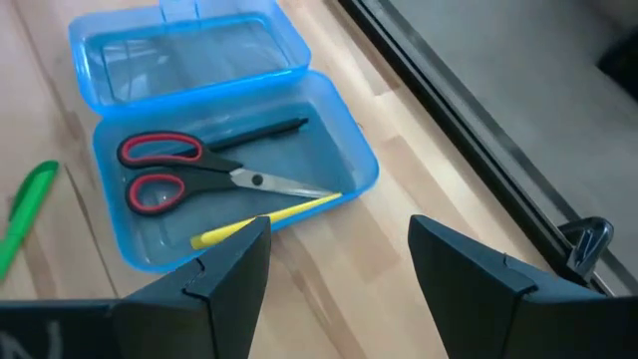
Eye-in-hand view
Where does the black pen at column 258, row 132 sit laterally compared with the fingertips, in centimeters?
It's 6.8 cm to the left.
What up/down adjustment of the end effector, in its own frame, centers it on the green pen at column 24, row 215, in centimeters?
Move the gripper 5.7 cm down.
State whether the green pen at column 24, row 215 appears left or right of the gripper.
Looks like left.
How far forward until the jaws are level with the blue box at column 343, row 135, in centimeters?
The blue box at column 343, row 135 is 22.8 cm ahead.
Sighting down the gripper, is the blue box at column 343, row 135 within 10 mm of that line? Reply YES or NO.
NO
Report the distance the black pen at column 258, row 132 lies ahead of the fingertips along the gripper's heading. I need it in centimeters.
Approx. 21.6 cm.
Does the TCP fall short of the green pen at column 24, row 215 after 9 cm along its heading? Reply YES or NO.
YES
